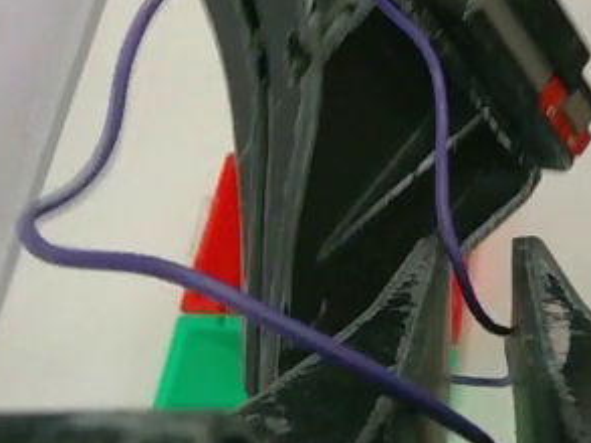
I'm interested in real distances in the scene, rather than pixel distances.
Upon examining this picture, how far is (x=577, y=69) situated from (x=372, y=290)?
0.224 ft

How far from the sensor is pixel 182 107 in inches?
32.08

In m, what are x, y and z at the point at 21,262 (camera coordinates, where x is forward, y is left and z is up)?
(0.835, 0.231, -0.033)

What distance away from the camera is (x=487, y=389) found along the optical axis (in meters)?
0.560

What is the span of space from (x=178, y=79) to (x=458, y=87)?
671mm

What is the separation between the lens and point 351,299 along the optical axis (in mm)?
198

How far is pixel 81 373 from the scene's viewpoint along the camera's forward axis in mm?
741

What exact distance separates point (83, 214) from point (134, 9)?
226 mm

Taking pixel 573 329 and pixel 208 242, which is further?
pixel 208 242

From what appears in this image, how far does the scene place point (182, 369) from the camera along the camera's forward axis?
0.601 m

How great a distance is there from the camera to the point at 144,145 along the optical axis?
0.819 metres

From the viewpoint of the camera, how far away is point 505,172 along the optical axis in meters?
0.196

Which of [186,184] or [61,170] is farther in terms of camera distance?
[61,170]

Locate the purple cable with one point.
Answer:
[35, 236]

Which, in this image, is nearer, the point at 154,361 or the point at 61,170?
the point at 154,361

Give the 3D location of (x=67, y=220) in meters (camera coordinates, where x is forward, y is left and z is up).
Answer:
(0.828, 0.193, 0.003)

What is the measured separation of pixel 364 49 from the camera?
0.178 m

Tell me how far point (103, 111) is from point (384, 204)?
70.9 centimetres
